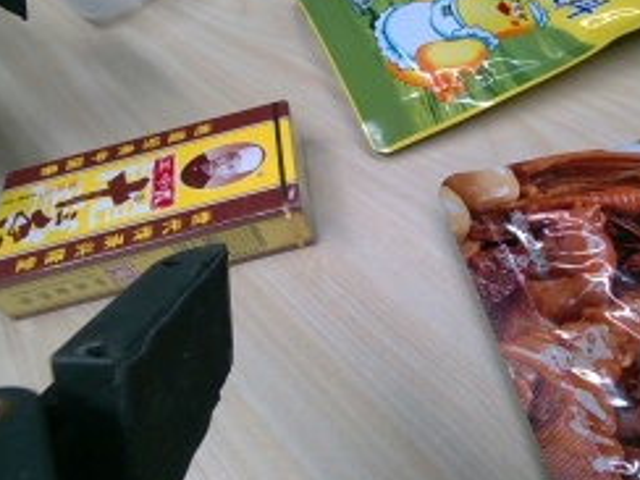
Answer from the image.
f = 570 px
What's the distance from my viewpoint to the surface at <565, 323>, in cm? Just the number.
16.3

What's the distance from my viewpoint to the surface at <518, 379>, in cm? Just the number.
16.1

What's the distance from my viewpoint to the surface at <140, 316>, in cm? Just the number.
7.4

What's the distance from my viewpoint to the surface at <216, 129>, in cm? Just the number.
23.2

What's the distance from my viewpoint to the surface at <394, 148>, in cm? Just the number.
22.8

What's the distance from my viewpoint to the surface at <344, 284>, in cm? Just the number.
20.2

